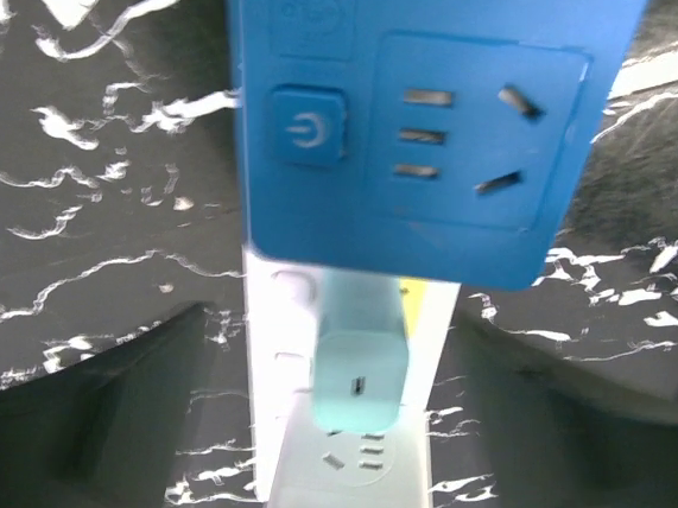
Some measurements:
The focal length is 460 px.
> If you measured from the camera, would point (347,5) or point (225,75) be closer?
point (347,5)
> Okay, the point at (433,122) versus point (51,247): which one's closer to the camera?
the point at (433,122)
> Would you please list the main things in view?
Blue socket panel, teal block, pale socket strip, gripper fingers, marbled surface
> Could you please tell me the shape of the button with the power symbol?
A square with rounded corners
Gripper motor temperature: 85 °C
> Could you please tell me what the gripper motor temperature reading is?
The gripper motor temperature reading is 85 °C.
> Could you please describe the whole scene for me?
A blue panel with a power-symbol button and socket slots sits at the top, above a pale strip with more slots and a pale teal block on it. They are on a black marble-patterned surface with white veins. Two dark, blurry gripper fingers reach in from the lower left and lower right.
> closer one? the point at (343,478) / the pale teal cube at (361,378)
the pale teal cube
